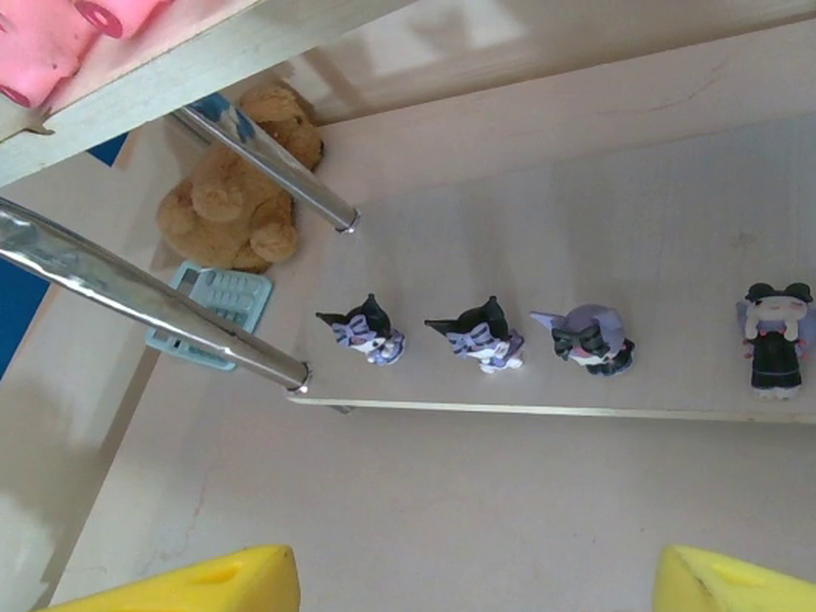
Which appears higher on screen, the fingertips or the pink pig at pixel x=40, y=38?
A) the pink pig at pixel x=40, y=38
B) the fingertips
A
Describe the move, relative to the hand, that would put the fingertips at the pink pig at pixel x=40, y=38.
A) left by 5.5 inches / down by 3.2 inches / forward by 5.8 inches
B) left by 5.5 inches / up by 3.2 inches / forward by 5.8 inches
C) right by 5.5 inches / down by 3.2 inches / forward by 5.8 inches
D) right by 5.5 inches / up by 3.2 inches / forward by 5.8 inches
B
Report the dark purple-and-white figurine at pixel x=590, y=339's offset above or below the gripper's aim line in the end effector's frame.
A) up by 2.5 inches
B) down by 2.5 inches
B
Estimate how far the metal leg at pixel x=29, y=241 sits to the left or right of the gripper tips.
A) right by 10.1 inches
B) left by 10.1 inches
B
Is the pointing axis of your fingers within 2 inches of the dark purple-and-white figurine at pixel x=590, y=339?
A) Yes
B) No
B
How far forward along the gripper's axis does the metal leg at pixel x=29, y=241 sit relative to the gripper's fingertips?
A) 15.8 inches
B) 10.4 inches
B
